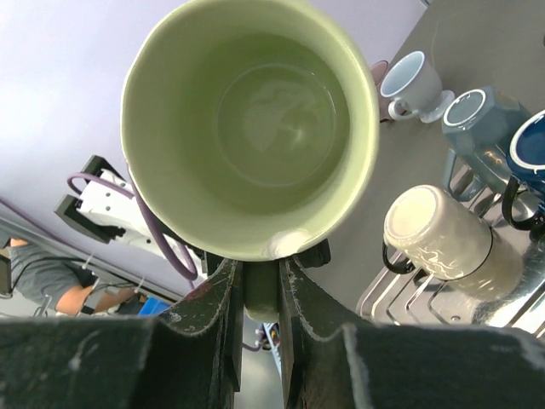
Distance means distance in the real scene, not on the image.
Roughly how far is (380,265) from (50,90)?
75.1 centimetres

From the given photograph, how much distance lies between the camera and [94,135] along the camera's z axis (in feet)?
2.469

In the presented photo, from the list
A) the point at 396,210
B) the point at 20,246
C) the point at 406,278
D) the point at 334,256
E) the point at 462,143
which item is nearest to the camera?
the point at 462,143

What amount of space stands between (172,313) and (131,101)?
71 millimetres

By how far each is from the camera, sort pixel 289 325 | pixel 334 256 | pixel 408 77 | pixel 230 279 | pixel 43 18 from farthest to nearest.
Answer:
pixel 43 18 > pixel 334 256 > pixel 408 77 > pixel 230 279 > pixel 289 325

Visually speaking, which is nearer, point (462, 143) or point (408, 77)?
point (462, 143)

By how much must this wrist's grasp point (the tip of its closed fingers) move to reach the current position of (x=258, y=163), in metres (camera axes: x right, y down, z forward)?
(-0.003, -0.042, 0.017)

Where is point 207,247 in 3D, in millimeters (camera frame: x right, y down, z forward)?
(-24, 15, 121)

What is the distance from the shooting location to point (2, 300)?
85.2 cm

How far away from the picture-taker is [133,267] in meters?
0.859

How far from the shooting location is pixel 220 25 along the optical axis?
111 millimetres

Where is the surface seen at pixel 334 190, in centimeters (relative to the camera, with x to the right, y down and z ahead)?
(2.5, -0.7, 13.7)

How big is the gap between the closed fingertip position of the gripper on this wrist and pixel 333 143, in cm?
5.9

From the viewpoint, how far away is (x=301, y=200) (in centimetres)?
16.2

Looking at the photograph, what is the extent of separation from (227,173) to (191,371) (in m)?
0.125

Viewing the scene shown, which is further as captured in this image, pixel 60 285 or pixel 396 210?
pixel 60 285

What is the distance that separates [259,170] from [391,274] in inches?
14.44

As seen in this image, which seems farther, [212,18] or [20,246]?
[20,246]

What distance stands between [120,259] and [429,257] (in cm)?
74.0

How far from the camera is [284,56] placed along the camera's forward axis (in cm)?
13.5

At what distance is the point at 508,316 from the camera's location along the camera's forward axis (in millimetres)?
323

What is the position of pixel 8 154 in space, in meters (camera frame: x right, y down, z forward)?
(-0.582, -0.116, 0.728)

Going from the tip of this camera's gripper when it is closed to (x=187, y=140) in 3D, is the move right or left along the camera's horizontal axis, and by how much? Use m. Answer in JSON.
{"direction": "left", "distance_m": 0.033}

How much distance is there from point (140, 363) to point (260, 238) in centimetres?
10.2

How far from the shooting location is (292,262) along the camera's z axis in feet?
0.390

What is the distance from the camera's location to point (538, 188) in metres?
0.293

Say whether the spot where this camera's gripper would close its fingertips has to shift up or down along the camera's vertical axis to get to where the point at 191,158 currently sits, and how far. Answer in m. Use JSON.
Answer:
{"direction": "up", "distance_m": 0.042}
